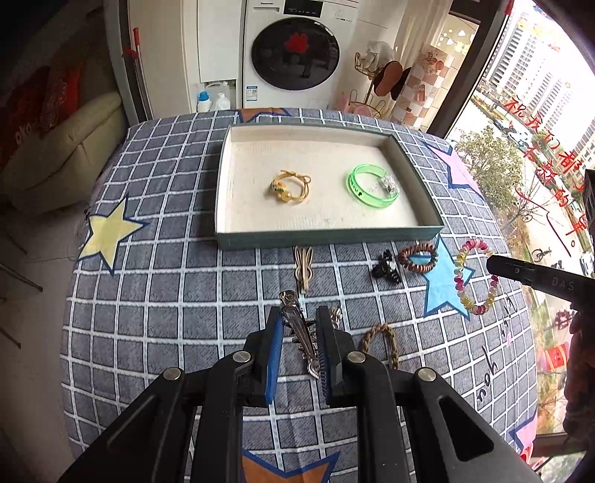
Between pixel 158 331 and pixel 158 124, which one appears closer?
pixel 158 331

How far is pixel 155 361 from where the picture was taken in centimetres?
18.2

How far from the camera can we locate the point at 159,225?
0.25 metres

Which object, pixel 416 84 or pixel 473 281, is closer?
pixel 473 281

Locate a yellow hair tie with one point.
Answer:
(290, 186)

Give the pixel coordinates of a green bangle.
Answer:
(372, 184)

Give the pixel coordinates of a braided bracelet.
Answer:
[379, 340]

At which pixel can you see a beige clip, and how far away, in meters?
(303, 266), 0.252 meters

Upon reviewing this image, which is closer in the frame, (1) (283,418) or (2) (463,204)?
(1) (283,418)

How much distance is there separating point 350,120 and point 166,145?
36.7 centimetres

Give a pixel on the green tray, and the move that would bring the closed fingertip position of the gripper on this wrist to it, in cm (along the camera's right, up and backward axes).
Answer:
(331, 238), offset (3.6, 5.2, -12.6)

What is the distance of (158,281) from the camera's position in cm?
22.2

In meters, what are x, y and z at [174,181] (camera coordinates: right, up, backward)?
(-0.184, 0.107, -0.290)

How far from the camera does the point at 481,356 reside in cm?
22.3

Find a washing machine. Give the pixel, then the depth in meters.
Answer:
[294, 56], 0.927 meters

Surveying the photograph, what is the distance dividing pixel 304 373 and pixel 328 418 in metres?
0.06

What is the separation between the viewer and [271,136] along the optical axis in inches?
13.52

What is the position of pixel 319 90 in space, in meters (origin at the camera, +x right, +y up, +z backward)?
(0.122, 1.021, -1.165)

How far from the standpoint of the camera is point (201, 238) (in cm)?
25.4

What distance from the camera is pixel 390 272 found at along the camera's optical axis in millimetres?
251

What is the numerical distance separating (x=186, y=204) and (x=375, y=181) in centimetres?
28.0

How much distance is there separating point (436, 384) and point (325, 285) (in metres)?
0.19

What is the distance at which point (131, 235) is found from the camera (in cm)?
24.2
